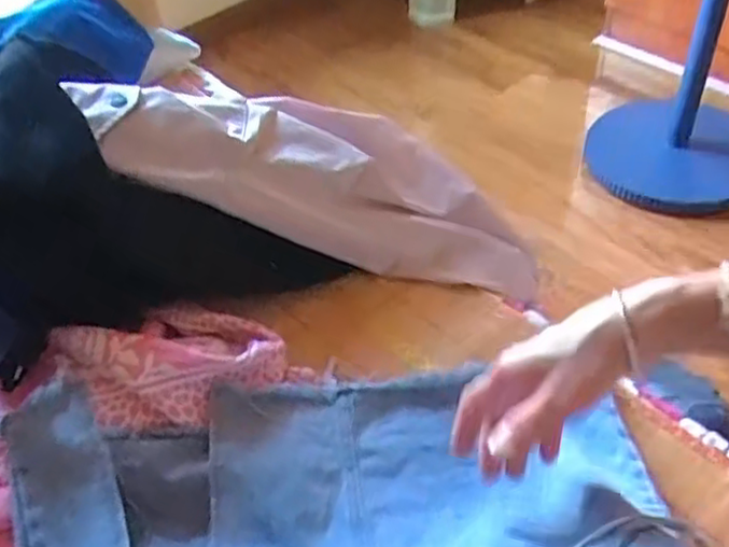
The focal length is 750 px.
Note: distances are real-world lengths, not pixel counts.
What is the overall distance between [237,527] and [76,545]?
0.116 m

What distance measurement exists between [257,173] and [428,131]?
0.976 meters

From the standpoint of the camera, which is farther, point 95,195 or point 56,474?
point 95,195

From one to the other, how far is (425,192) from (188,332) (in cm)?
29.6

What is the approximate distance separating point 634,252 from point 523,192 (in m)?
0.293

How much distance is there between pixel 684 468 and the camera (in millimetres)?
596

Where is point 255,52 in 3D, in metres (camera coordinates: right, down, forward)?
(-0.269, -0.547, 1.849)

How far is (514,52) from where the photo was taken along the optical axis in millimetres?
1838

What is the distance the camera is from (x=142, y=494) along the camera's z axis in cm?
56.9

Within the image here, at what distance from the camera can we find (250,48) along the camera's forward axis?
6.032ft

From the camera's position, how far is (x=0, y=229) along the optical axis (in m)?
0.623

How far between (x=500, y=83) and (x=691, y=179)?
0.499 m

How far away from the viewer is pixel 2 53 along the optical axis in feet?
2.184

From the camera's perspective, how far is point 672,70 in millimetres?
1714

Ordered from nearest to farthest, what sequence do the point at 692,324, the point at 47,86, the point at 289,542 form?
1. the point at 692,324
2. the point at 289,542
3. the point at 47,86

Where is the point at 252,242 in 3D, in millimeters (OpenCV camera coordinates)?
(-104, -28, 693)

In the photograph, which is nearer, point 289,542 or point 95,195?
point 289,542

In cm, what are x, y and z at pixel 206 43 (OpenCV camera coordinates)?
(-38.4, -55.7, 180.6)

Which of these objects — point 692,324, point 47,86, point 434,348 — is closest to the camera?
point 692,324

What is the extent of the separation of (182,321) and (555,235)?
0.841 meters

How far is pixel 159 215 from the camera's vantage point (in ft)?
2.170

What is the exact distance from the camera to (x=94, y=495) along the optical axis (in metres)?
0.553

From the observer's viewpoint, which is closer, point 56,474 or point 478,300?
point 56,474
